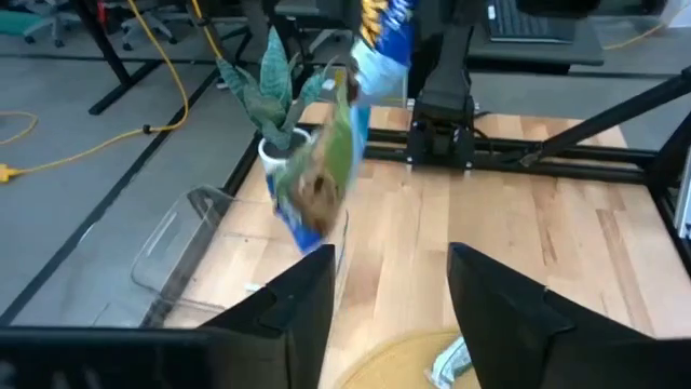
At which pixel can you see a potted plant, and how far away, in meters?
(280, 97), 0.552 meters

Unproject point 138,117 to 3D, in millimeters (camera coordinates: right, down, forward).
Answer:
(-1455, -560, 2405)

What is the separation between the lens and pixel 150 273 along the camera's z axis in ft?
1.560

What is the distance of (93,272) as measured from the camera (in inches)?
61.69

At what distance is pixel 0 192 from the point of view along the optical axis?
197.6 cm

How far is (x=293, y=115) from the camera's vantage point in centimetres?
55.0

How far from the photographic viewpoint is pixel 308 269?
0.278 feet

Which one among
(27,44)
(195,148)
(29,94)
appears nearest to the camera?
(195,148)

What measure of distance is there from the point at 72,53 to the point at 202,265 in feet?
12.537

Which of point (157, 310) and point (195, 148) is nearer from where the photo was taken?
point (157, 310)

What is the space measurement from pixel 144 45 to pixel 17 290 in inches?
97.91

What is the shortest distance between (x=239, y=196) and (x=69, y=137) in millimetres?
2366

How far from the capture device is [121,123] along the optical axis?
2368 millimetres

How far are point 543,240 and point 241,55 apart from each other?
2.866 metres

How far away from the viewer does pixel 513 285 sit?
0.074 meters

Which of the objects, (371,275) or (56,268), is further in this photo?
(56,268)

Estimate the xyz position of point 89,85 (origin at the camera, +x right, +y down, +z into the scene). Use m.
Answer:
(-2.082, -0.899, 2.773)

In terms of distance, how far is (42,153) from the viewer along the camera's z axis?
86.47 inches
